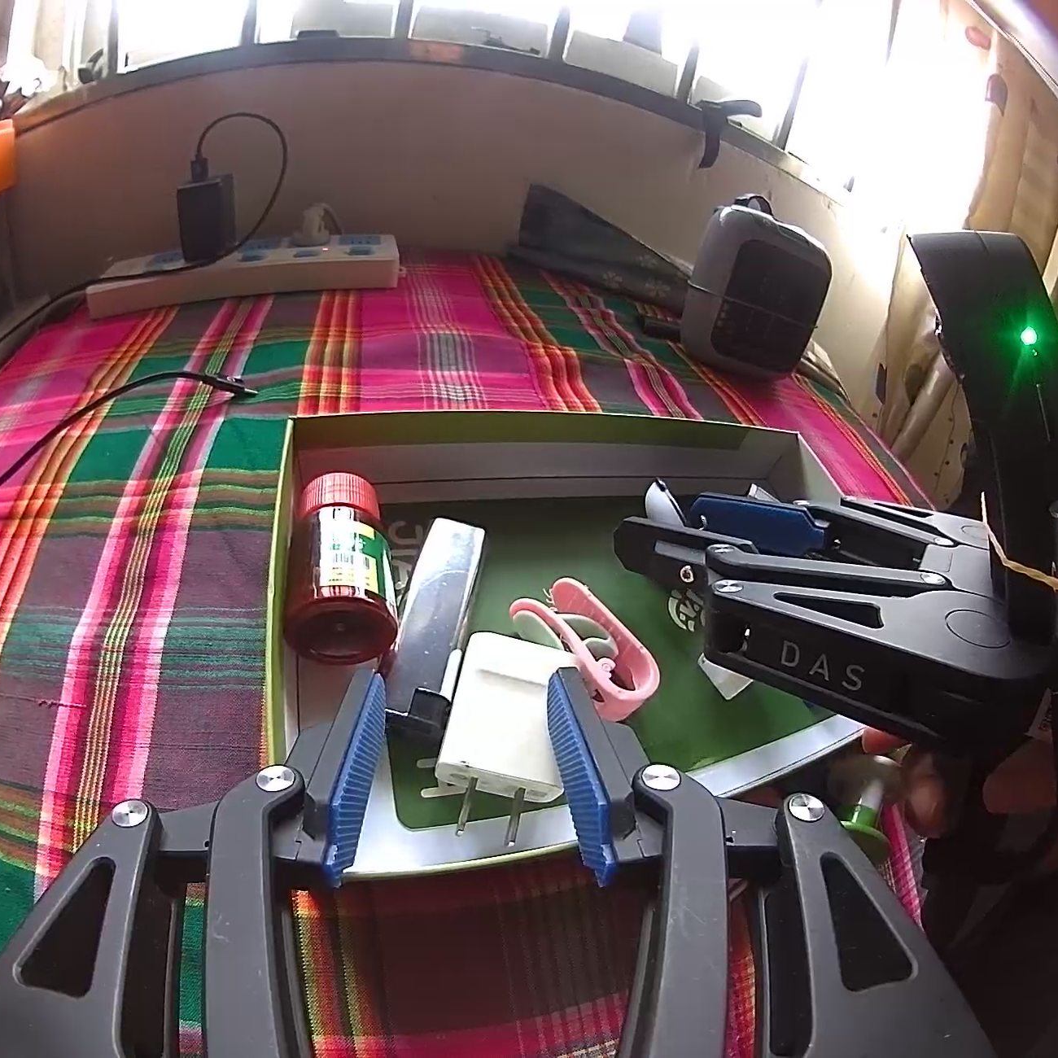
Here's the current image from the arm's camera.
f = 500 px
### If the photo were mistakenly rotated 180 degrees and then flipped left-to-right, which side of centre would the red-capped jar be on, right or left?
Left.

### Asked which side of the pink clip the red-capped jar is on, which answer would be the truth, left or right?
Left.

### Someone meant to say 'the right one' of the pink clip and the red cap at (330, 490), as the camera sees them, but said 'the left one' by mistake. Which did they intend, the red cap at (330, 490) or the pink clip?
The pink clip.

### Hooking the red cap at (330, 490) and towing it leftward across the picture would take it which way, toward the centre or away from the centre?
Away from the centre.

